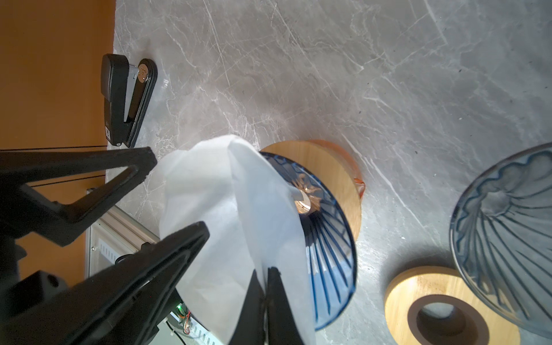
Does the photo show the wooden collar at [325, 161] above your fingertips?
Yes.
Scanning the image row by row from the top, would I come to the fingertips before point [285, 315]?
Yes.
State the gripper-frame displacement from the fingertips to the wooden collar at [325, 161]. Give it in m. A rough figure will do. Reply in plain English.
Seen from the gripper's frame, the fingertips reach the wooden collar at [325, 161] by moving 0.04 meters right, 0.03 meters up and 0.06 meters forward.
